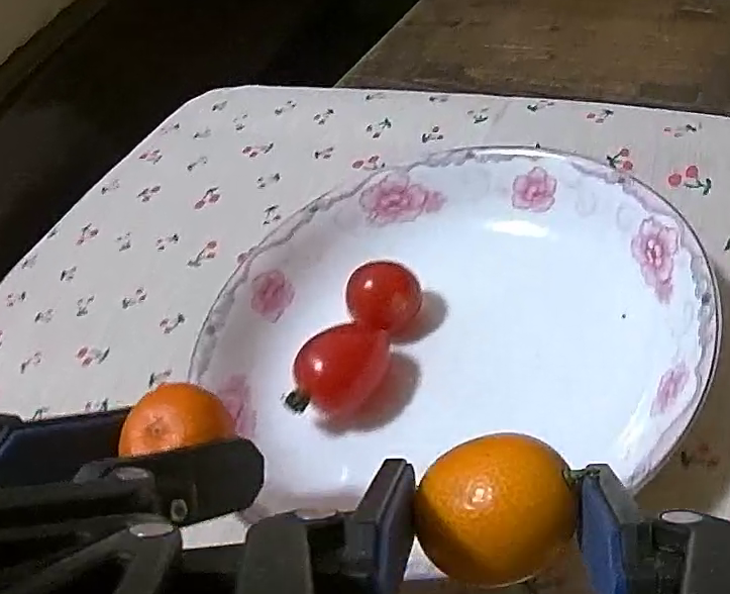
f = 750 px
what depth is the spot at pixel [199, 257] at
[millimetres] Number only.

380

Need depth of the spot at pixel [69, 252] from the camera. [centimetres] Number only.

42.1

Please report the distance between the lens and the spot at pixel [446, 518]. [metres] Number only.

0.133

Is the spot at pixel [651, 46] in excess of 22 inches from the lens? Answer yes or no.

no

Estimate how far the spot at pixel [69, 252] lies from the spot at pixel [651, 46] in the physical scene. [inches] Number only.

14.4

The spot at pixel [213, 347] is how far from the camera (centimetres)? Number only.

28.3

